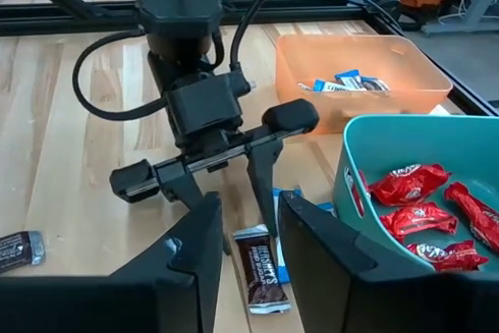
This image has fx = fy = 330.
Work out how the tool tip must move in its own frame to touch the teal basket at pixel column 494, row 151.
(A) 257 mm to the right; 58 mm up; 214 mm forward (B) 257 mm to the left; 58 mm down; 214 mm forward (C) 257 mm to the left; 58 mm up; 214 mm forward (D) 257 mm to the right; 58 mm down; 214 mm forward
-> (D)
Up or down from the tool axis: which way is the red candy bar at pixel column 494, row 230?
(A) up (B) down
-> (B)
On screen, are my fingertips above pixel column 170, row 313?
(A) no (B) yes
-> (B)
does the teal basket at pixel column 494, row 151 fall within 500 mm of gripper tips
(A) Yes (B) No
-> (A)
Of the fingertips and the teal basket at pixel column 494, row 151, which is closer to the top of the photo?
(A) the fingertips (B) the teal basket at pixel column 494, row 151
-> (B)
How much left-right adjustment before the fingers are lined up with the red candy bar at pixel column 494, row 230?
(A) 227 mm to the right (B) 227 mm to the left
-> (A)
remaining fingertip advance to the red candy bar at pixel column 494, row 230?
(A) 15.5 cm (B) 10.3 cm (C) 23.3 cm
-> (A)
